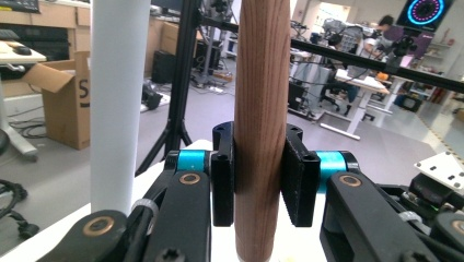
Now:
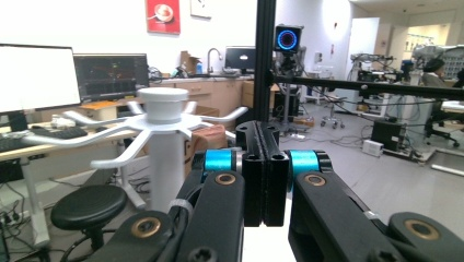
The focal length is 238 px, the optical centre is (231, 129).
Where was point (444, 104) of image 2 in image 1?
[337, 74]
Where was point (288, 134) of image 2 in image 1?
[206, 87]
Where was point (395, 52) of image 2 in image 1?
[308, 23]
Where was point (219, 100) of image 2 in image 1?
hidden
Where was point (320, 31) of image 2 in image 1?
out of view
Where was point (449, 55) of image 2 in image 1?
[347, 32]
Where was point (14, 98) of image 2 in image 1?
out of view
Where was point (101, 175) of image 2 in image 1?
out of view
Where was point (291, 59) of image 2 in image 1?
[223, 1]
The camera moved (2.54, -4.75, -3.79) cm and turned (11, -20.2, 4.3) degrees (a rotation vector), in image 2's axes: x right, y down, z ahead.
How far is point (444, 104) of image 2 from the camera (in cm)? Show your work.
Same point in image 1: (337, 74)
Lens distortion: small
Without the rotation = (337, 74) rotated by (-11, 20.2, -4.3) degrees = (452, 100)
Shift in x = 452 - 444 = 8 px, too small to triangulate
Depth ~ 238.5 cm
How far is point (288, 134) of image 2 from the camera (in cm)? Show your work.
Same point in image 1: (206, 87)
Lens distortion: small
Without the rotation = (206, 87) rotated by (-11, 20.2, -4.3) degrees = (290, 132)
Shift in x = 290 - 288 = 2 px, too small to triangulate
Depth ~ 342.7 cm
